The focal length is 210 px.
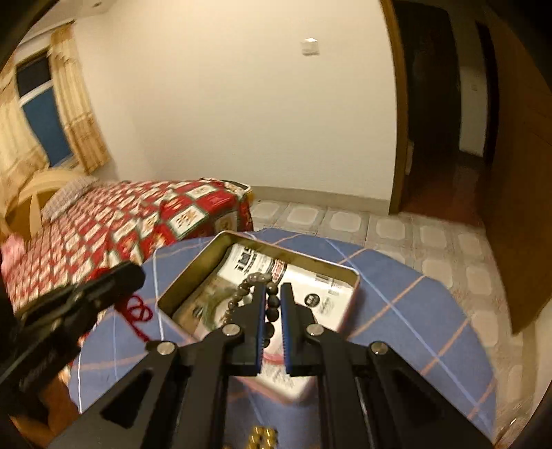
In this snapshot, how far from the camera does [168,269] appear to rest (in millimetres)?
328

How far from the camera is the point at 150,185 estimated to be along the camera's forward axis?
32.44 inches

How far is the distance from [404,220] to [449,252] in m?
0.385

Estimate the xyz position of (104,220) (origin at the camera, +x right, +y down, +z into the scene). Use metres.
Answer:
(-0.630, -0.057, 0.625)

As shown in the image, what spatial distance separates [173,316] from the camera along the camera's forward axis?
9.97 inches

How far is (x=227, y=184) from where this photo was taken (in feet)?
1.984

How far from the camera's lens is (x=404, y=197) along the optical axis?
1.363 meters

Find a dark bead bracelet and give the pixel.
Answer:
(246, 288)

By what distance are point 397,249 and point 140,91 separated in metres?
2.464

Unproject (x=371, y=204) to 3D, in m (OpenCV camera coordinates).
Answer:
(0.680, -0.205, 1.287)

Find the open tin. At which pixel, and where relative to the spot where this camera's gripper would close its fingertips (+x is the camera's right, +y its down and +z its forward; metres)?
[193,276], offset (-0.106, 0.019, 0.146)

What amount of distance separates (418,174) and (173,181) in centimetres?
202.4

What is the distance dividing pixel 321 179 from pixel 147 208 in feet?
3.620

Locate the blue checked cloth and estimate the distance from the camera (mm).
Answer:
[396, 310], 200 mm

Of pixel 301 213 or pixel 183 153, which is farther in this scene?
pixel 183 153

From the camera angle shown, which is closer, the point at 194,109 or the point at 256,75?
the point at 256,75

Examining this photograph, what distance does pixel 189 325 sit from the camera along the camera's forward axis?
0.245 m

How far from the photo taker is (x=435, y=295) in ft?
0.635

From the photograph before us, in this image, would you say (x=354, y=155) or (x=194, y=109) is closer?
(x=354, y=155)

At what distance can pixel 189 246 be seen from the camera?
37.0 centimetres
